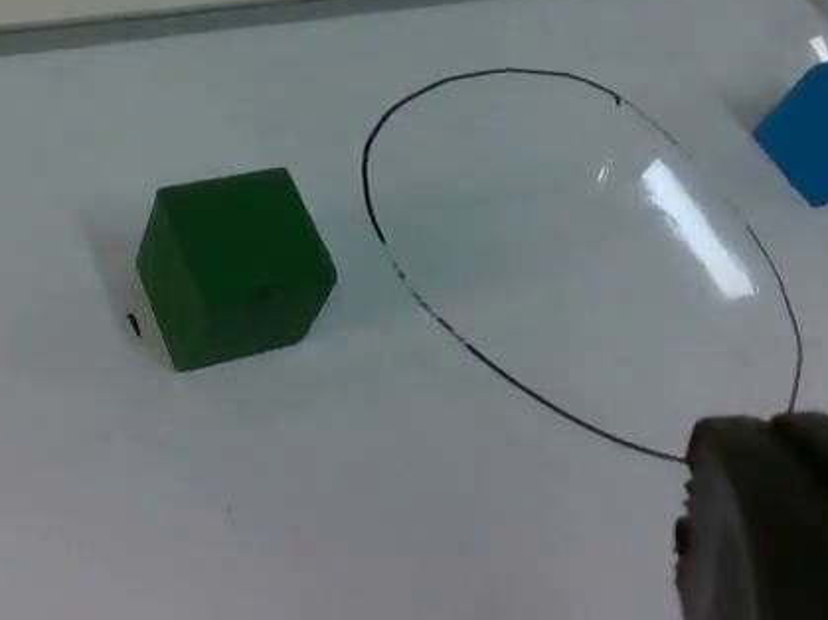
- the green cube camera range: 40 centimeters
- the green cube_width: 7 centimeters
